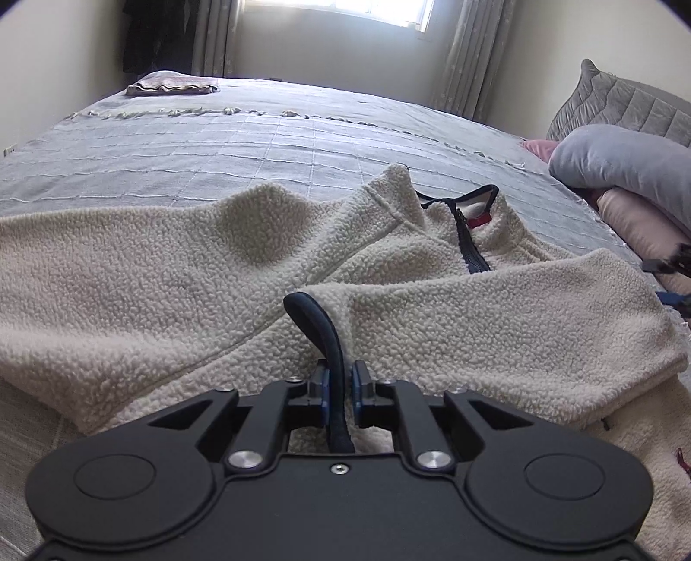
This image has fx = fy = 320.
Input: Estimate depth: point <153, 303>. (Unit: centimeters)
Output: Around 18.9 centimeters.
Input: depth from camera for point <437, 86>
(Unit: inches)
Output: 75.5 inches, roughly.
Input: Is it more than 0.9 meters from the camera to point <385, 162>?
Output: no
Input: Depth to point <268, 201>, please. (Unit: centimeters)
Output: Roughly 26.2 centimeters from the viewpoint.
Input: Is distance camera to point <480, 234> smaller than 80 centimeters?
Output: yes
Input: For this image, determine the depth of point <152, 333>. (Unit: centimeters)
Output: I'd say 17.0 centimeters.
